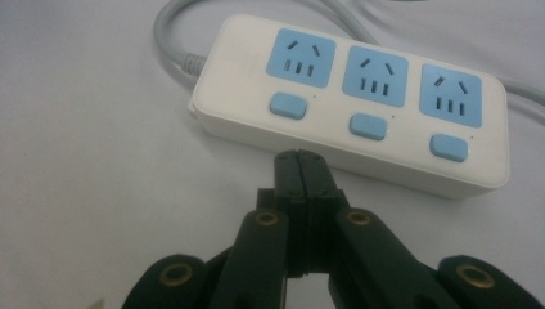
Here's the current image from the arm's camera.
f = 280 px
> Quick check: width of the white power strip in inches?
2.9 in
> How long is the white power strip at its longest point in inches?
6.5 in
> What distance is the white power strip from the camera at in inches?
5.9 in
